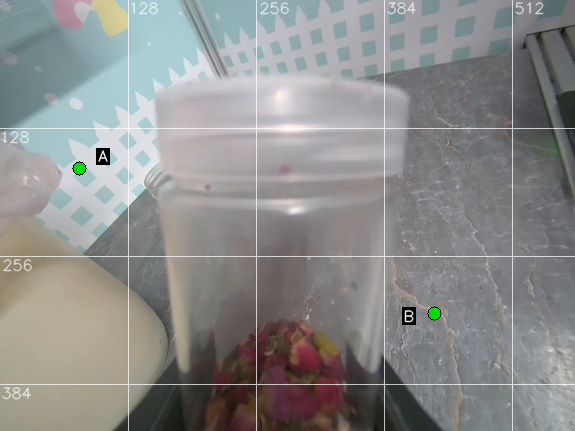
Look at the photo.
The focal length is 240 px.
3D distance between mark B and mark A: 659 millimeters
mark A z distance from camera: 496 millimeters
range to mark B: 220 millimeters
